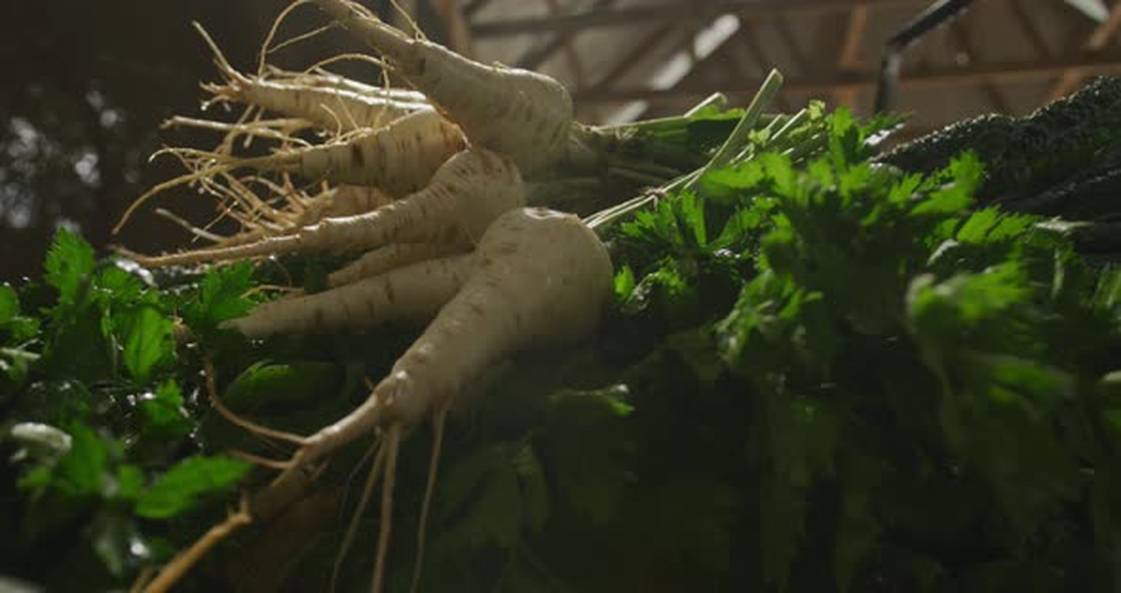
> Guess how far the white parsnip root at (401, 219) is from the lens. [centimetres] A rough figure will do. Write numbers in words.
Fifty-two centimetres.
> Please report the distance between the lens and the serrated green leaf at (280, 384). [centimetres] A rough figure will do. Write numbers in words.
Forty-four centimetres.
